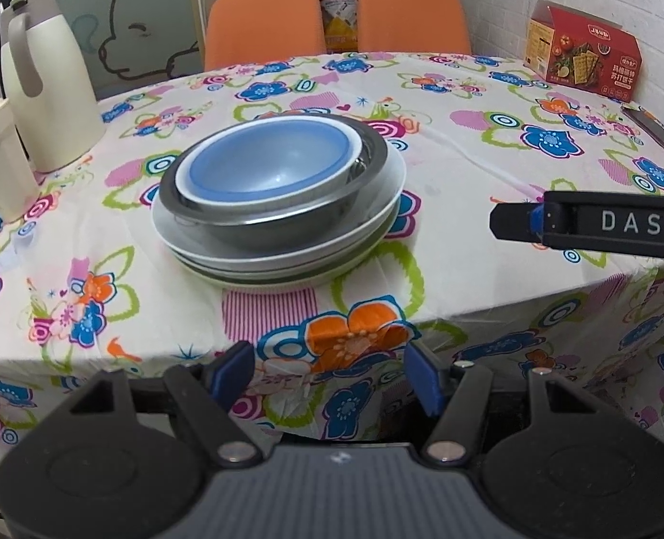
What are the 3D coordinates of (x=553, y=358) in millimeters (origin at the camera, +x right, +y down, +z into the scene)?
(198, 82, 270)

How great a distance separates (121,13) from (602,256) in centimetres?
184.4

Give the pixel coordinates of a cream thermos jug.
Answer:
[45,82]

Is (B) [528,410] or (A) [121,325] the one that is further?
(A) [121,325]

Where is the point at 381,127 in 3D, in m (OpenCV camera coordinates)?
(0.055, -0.159, 0.375)

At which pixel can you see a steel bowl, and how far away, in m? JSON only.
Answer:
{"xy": [285, 220], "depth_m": 0.171}

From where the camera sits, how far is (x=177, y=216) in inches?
6.93

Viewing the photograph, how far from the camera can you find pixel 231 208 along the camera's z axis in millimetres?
173

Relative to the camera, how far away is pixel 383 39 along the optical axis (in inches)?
36.43

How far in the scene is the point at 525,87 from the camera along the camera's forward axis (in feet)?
1.610

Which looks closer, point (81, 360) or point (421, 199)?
point (81, 360)

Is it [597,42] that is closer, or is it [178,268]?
[178,268]

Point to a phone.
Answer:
(658, 134)

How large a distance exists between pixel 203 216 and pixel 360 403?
0.174 meters

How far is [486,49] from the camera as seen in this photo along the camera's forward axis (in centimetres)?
105.6

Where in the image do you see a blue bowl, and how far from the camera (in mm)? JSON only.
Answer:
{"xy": [266, 163], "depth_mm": 251}

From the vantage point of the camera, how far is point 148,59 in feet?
4.231

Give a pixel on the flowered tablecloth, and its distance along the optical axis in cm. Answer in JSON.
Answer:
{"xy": [476, 173], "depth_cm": 30.9}

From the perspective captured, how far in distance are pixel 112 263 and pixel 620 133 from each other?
26.60 inches

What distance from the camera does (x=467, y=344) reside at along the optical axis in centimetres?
22.7

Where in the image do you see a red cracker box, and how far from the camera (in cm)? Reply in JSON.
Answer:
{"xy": [582, 53], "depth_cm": 45.9}

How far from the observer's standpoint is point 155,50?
1.268 meters

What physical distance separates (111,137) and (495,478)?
0.563 meters
